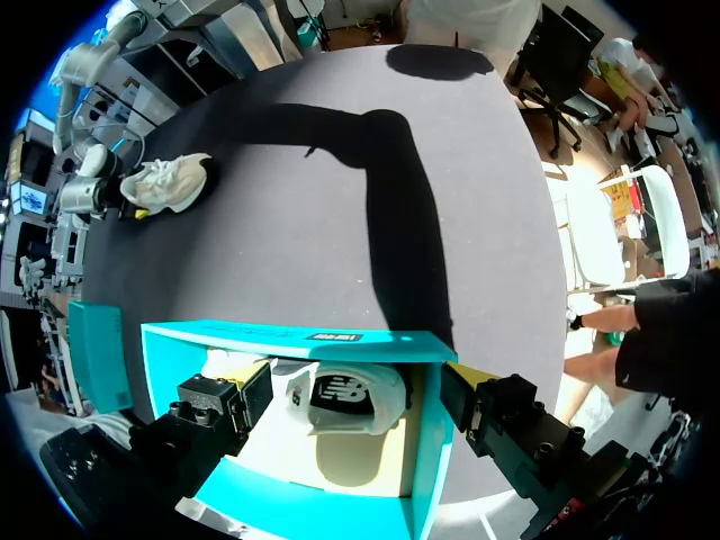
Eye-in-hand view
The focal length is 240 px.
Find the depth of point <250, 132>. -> Roughly 39 cm.
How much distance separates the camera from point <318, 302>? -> Roughly 32 cm.
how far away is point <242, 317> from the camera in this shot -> Roughly 34 cm.
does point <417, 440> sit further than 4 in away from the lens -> Yes.
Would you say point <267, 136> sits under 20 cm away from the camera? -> No.
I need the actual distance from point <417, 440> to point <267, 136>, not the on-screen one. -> Roughly 58 cm.
